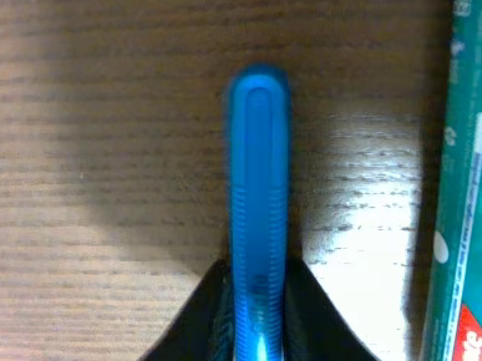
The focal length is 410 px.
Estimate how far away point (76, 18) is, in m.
0.074
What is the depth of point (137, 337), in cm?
10.7
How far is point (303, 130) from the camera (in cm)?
8.0
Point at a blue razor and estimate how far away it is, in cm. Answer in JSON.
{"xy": [260, 89], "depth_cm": 7.0}
